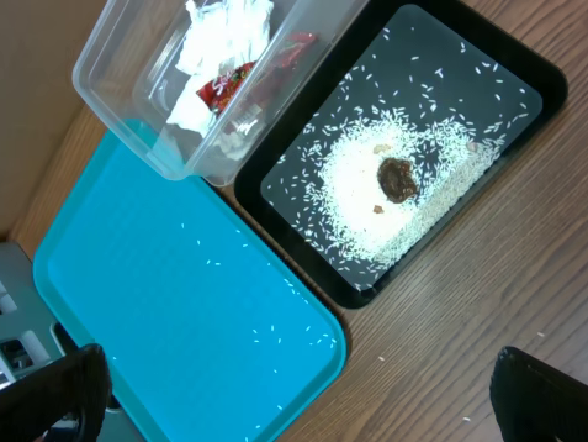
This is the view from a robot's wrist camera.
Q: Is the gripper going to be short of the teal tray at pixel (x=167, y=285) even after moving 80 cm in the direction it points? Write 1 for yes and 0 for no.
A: 0
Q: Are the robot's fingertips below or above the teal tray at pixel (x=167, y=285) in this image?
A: below
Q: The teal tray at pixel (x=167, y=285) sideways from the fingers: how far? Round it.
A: 17 cm to the left
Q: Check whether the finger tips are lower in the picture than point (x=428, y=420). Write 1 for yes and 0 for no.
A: 0
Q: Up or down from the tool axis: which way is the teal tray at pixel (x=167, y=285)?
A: down
